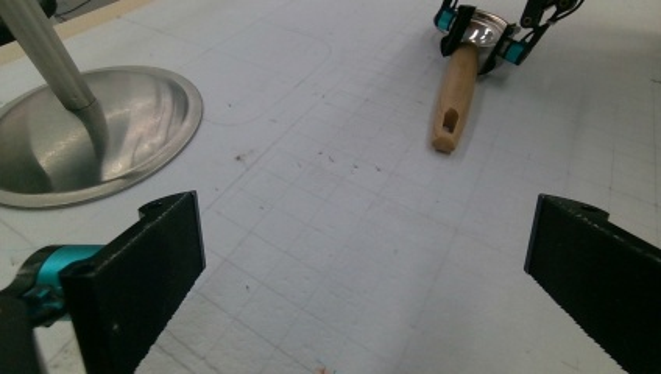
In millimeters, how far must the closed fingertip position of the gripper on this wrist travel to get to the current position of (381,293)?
66

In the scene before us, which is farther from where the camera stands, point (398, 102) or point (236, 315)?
point (398, 102)

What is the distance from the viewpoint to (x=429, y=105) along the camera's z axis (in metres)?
0.261

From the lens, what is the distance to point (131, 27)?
0.339 metres

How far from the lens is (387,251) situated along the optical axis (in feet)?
0.573

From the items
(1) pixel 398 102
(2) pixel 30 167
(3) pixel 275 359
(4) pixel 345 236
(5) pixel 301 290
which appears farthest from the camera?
(1) pixel 398 102

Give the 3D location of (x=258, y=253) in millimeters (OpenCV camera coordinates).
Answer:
(-36, 34, 172)

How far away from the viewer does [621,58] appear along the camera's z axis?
310mm

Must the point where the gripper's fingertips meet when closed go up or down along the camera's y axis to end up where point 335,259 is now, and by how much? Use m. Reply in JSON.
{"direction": "down", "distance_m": 0.030}

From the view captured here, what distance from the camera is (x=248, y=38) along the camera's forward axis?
33.4 centimetres

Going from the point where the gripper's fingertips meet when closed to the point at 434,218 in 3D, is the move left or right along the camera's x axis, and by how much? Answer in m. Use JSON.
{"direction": "right", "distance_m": 0.048}

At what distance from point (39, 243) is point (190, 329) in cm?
9.9

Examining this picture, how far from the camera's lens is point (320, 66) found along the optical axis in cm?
29.9

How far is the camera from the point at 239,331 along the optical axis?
0.478ft

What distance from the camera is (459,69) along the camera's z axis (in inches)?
10.30

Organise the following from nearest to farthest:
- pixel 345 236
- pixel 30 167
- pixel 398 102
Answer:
pixel 345 236
pixel 30 167
pixel 398 102

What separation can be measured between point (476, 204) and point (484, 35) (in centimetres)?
16.9

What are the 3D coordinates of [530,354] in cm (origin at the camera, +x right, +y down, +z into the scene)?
(8.5, 7.1, 14.2)

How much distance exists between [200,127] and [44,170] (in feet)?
0.309

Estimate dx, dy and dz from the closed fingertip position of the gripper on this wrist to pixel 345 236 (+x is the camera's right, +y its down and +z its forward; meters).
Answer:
(-0.002, 0.020, 0.068)

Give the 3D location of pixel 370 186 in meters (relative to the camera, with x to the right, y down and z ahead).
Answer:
(0.025, 0.000, 0.204)

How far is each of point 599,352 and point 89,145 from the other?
0.295 m

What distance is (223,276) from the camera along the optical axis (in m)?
0.163

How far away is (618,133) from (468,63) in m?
0.117

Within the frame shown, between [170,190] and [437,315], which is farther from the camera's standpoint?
[170,190]

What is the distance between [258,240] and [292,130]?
9.3cm
